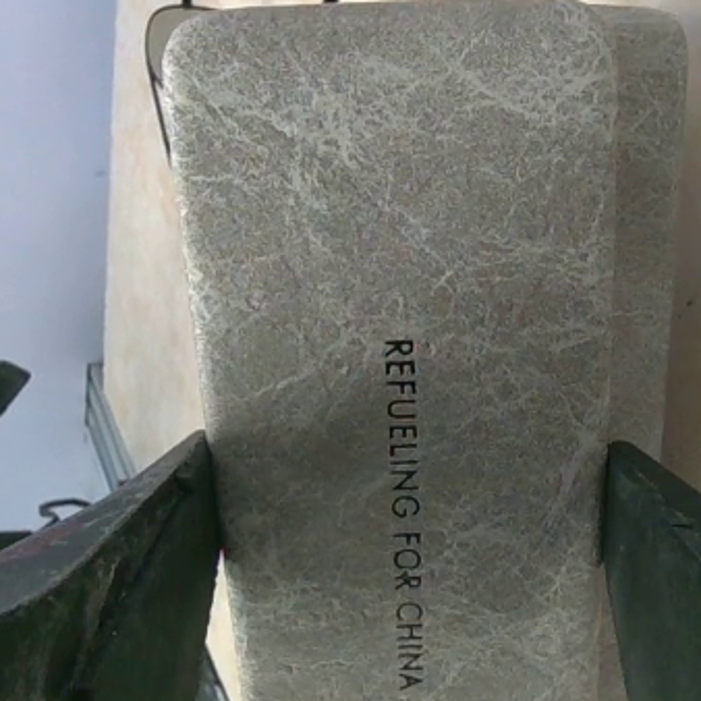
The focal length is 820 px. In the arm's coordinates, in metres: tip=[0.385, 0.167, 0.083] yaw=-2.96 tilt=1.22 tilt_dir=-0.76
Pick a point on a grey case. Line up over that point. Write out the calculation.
Grey case: at (426, 187)
Going straight down, the gripper lands at: (681, 422)
Gap right in the picture ≈ 0.030 m (measured parallel to the ground, though from here the point appears left of the landing spot)
Gap up in the picture ≈ 0.040 m
Picture right, in the arm's axes = (cos(yaw), sin(yaw)) = (cos(-2.96), sin(-2.96)) = (-0.984, -0.181)
Picture up, in the arm's axes = (-sin(yaw), cos(yaw)) = (0.181, -0.984)
Move = gap right × picture right + gap up × picture up = 0.030 × (-0.984, -0.181) + 0.040 × (0.181, -0.984) = (-0.022, -0.045) m
New position = tip + move = (0.385, 0.167) + (-0.022, -0.045) = (0.363, 0.122) m
Distance to move = √((-0.022)² + (-0.045)²) = 0.050 m
Already lined up (within 0.02 m)? 0.050 ≥ 0.02, so no
